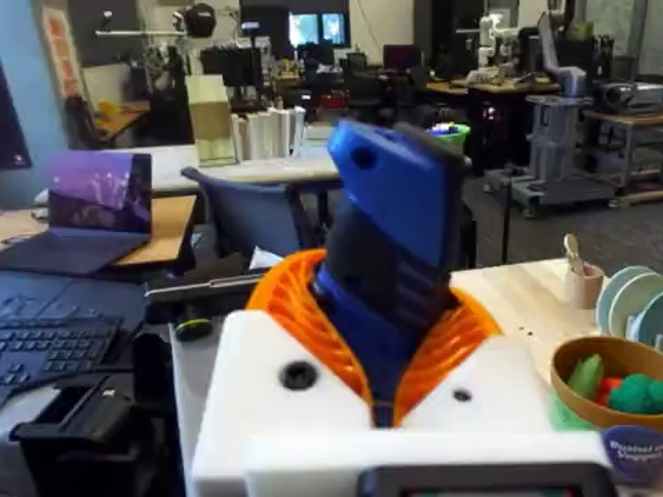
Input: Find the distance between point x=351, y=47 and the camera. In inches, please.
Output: 223.6
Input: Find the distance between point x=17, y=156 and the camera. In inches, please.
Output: 69.8
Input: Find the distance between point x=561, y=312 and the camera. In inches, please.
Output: 32.0
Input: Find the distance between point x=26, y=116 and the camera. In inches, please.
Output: 114.6
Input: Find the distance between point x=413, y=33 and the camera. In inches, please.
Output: 224.7
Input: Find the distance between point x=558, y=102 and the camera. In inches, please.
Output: 141.5
